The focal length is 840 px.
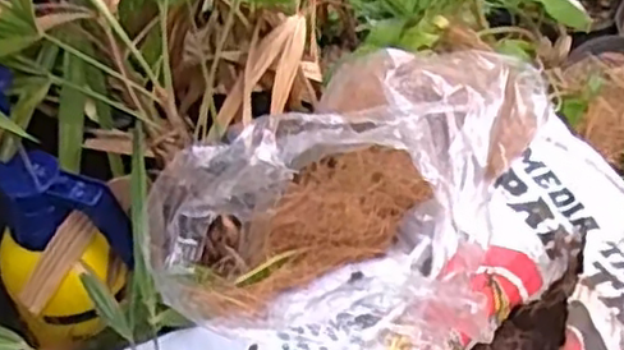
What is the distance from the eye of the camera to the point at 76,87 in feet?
2.847

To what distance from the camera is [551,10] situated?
96.7cm

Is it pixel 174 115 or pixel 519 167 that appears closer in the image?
pixel 174 115

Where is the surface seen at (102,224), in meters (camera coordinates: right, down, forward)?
(-0.197, 0.047, 0.808)

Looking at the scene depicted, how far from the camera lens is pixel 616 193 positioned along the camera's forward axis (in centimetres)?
82.9

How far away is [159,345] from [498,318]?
0.306 metres

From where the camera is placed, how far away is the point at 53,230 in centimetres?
81.1

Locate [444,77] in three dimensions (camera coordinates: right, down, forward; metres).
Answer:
(0.119, -0.088, 0.752)

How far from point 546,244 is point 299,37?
0.305 metres

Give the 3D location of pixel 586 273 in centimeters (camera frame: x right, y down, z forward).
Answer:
(25.2, 9.1, 76.0)

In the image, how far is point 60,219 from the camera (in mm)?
808

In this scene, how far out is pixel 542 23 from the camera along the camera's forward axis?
3.305ft

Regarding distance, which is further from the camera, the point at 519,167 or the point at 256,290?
the point at 519,167

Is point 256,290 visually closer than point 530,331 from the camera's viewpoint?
Yes

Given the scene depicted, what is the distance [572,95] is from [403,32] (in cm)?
20.8

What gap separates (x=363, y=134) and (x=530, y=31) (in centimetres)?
45.3

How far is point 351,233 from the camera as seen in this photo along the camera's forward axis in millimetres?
699

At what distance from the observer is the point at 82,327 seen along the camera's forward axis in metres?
0.887

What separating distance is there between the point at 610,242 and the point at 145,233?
1.412ft

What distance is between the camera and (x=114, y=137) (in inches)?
32.79

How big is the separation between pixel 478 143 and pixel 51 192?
1.269 feet
